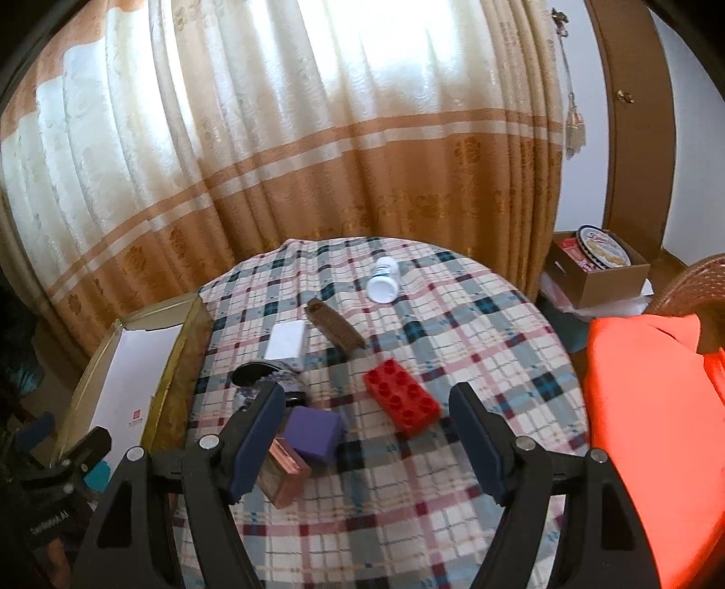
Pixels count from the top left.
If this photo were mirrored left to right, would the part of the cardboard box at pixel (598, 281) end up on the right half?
no
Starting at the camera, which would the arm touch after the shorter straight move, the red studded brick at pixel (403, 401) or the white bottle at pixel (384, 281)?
the red studded brick
